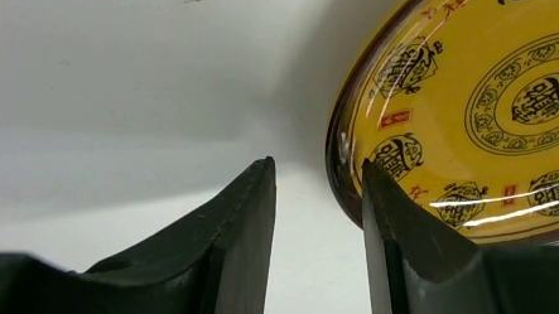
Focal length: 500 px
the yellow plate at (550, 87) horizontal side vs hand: right
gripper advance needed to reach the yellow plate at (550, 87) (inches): 0.7
